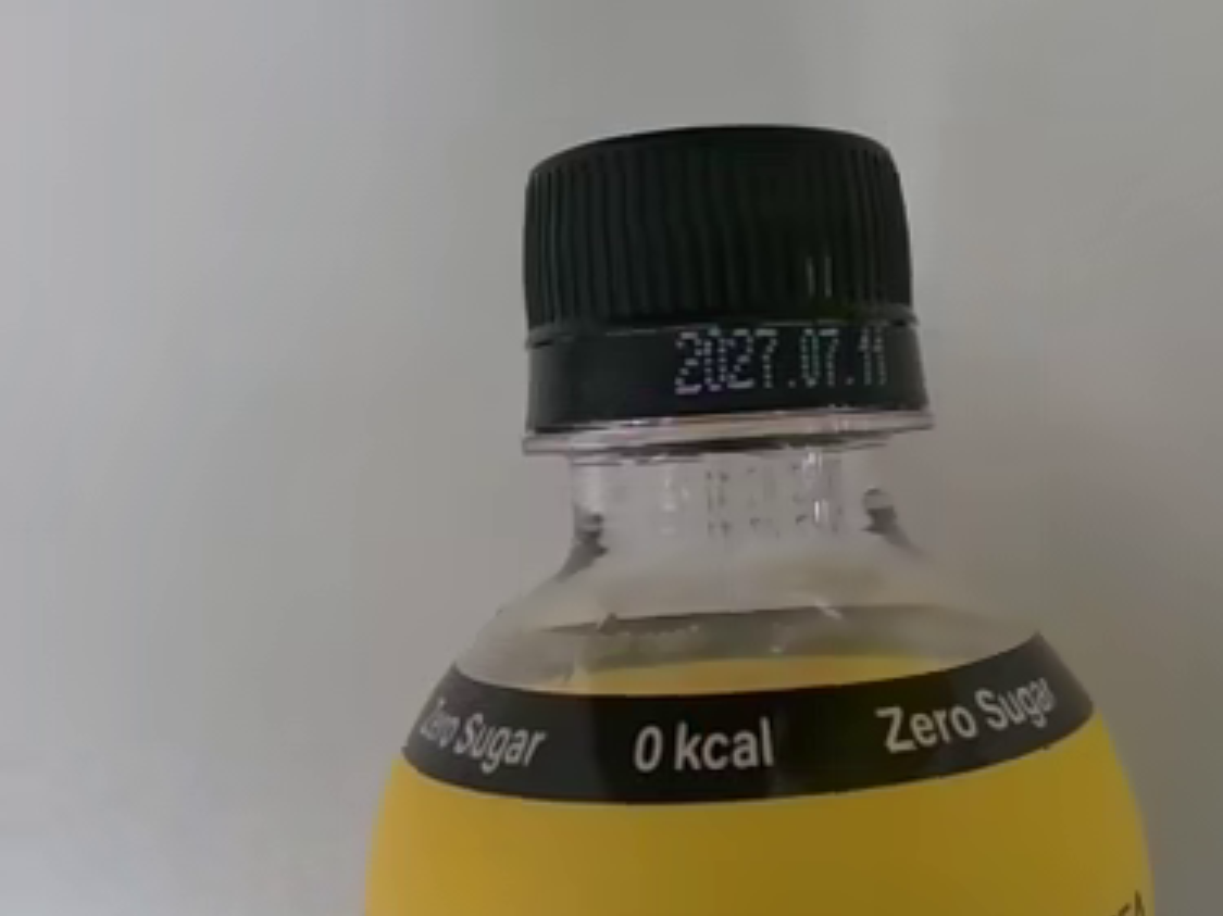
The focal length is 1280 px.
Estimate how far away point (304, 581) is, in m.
0.158
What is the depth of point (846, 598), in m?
0.100
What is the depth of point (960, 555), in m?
0.146
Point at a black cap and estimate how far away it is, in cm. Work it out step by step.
Pixel: (715, 265)
Endpoints: (527, 287), (908, 264)
Apparent span = √((908 - 527)² + (287 - 264)²) = 382 px
True span ≈ 3.2 cm
Distance from the camera = focal length · true span / apparent span = 1280 · 3.2 / 382 = 10.7 cm
